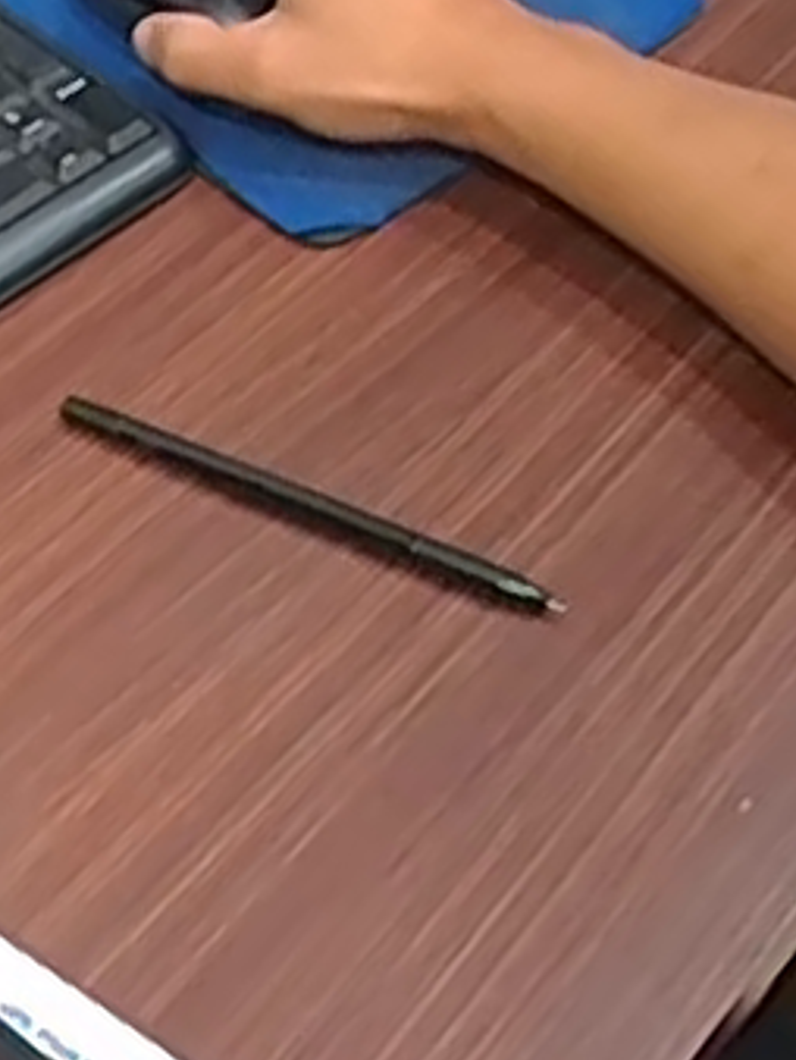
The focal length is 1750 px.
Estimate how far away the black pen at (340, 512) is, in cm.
44.1
